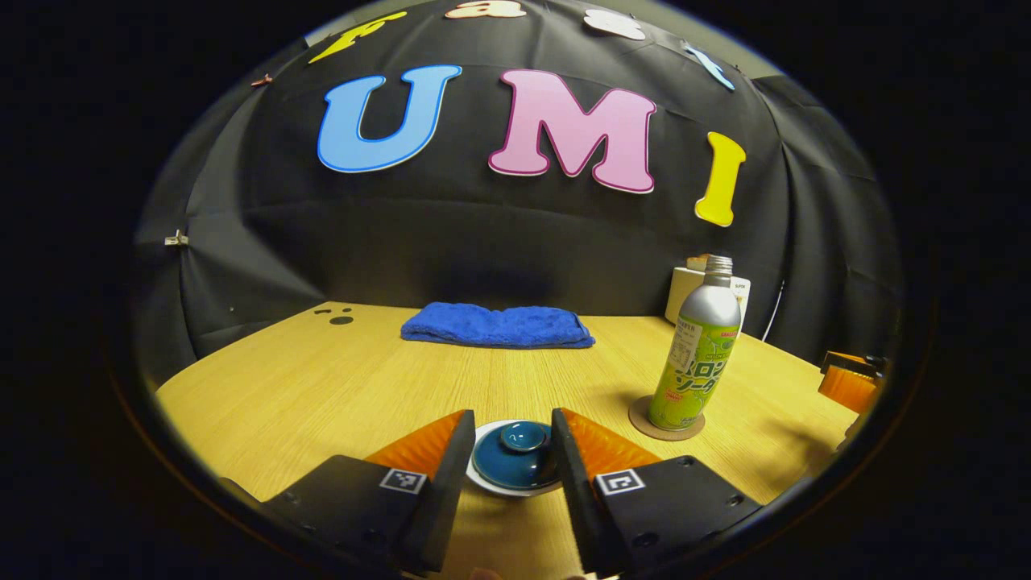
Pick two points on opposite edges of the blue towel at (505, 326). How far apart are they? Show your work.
True size: about 33.2 cm
Edge pixels: (406, 322), (587, 330)
Size in the image = sqrt((587 - 406)^2 + (330 - 322)^2) = 181 px
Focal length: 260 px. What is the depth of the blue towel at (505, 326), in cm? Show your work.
Depth = focal length * true size / size in the image = 260 * 33.2 / 181 = 47.7 cm
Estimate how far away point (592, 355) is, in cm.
41.0
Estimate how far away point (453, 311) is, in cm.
54.2
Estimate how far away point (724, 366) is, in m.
0.173
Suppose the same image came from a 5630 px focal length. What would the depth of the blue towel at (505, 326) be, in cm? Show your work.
Depth = focal length * true size / size in the image = 5630 * 33.2 / 181 = 1032.7 cm
